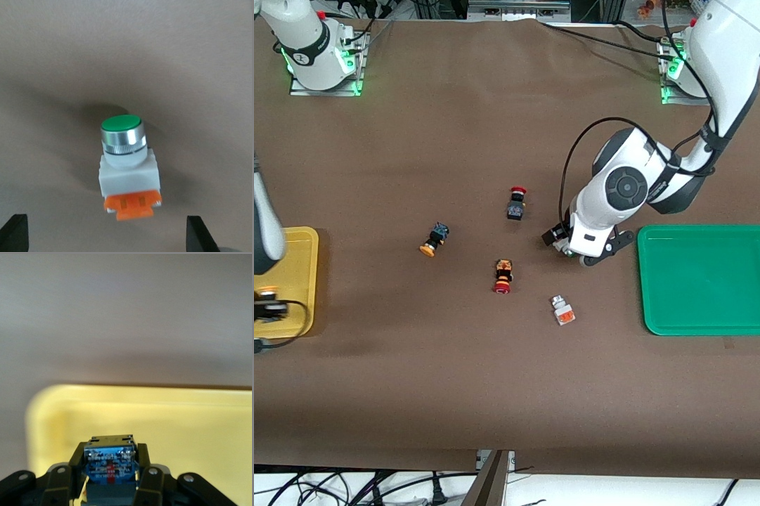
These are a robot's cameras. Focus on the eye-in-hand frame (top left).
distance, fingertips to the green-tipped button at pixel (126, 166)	36 millimetres
